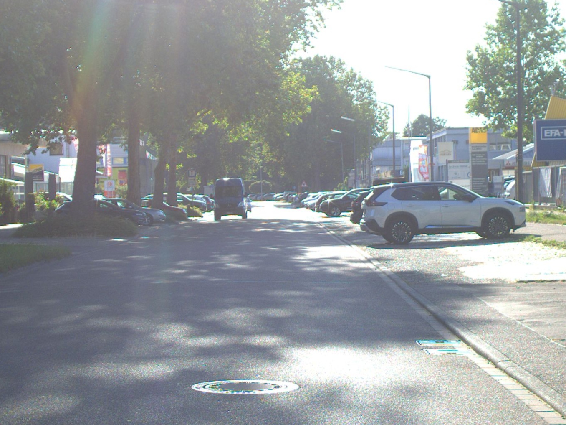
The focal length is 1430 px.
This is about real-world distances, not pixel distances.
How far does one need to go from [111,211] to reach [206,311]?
130 feet

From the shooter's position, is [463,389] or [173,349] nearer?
[463,389]

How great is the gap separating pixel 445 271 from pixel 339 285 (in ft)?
11.1

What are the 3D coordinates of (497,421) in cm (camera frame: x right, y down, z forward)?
(149, 144, 989)

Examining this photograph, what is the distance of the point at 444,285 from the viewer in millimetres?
22593

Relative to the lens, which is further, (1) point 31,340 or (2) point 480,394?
(1) point 31,340

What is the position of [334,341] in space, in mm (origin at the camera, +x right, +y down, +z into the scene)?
(553, 1376, 15412)

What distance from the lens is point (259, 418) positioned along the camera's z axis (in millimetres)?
10124

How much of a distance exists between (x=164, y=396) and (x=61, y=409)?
970 millimetres

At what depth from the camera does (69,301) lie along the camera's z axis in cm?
2116

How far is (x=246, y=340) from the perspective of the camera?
603 inches

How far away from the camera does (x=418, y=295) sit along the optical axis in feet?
70.7

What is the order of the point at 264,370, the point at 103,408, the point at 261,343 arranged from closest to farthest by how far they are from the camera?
the point at 103,408 < the point at 264,370 < the point at 261,343

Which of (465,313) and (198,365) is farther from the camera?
(465,313)

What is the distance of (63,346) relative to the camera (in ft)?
49.8

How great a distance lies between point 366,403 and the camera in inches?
424

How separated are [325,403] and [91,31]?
1886 inches

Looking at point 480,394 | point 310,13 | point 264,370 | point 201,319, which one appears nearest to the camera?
point 480,394

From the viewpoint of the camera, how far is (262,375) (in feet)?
40.4

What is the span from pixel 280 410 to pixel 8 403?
212cm

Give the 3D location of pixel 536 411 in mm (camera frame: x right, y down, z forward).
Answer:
(1840, 1430, 10370)

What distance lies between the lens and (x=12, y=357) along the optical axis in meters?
14.3

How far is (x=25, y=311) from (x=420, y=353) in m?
7.50
